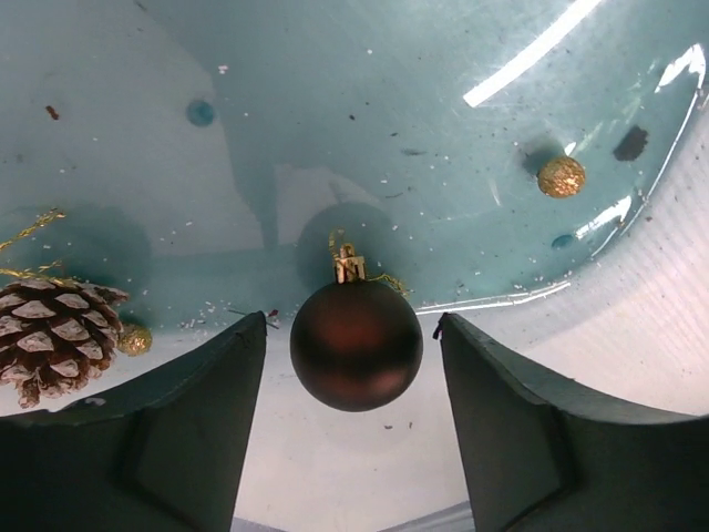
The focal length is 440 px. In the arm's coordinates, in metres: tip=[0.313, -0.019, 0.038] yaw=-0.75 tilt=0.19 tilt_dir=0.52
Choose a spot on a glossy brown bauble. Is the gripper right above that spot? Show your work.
Glossy brown bauble: at (356, 335)
Spot straight below the gripper: (352, 322)
Offset right in the picture ≈ 0.000 m
Offset up in the picture ≈ 0.008 m (as if seen from straight overhead; perspective puts the point's pixel below the landing spot)
Picture right, in the arm's axes = (cos(yaw), sin(yaw)) = (cos(-0.75), sin(-0.75)) = (0.732, -0.682)
Picture up, in the arm's axes = (-sin(yaw), cos(yaw)) = (0.682, 0.732)
Move = offset right × picture right + offset up × picture up = 0.000 × (0.732, -0.682) + 0.008 × (0.682, 0.732) = (0.005, 0.006) m
New position = tip + move = (0.313, -0.019) + (0.005, 0.006) = (0.318, -0.013) m
Distance to move = √(0.005² + 0.006²) = 0.008 m
Lined up (within 0.02 m)? 0.008 < 0.02, so yes
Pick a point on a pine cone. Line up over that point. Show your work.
Pine cone: at (60, 329)
Spot straight below the gripper: (352, 322)
Offset right in the picture ≈ -0.095 m
Offset up in the picture ≈ 0.006 m
Picture right, in the arm's axes = (cos(yaw), sin(yaw)) = (cos(-0.75), sin(-0.75)) = (0.732, -0.682)
Picture up, in the arm's axes = (-sin(yaw), cos(yaw)) = (0.682, 0.732)
Move = offset right × picture right + offset up × picture up = -0.095 × (0.732, -0.682) + 0.006 × (0.682, 0.732) = (-0.065, 0.069) m
New position = tip + move = (0.313, -0.019) + (-0.065, 0.069) = (0.248, 0.050) m
Distance to move = √((-0.065)² + 0.069²) = 0.095 m
Lined up before moving (within 0.02 m)? 0.095 ≥ 0.02, so no
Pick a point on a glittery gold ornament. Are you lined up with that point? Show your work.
Glittery gold ornament: at (562, 176)
Spot straight below the gripper: (352, 322)
Offset right in the picture ≈ 0.065 m
Offset up in the picture ≈ 0.047 m
Picture right, in the arm's axes = (cos(yaw), sin(yaw)) = (cos(-0.75), sin(-0.75)) = (0.732, -0.682)
Picture up, in the arm's axes = (-sin(yaw), cos(yaw)) = (0.682, 0.732)
Move = offset right × picture right + offset up × picture up = 0.065 × (0.732, -0.682) + 0.047 × (0.682, 0.732) = (0.080, -0.010) m
New position = tip + move = (0.313, -0.019) + (0.080, -0.010) = (0.393, -0.029) m
Distance to move = √(0.080² + (-0.010)²) = 0.081 m
Lined up (within 0.02 m)? 0.081 ≥ 0.02, so no
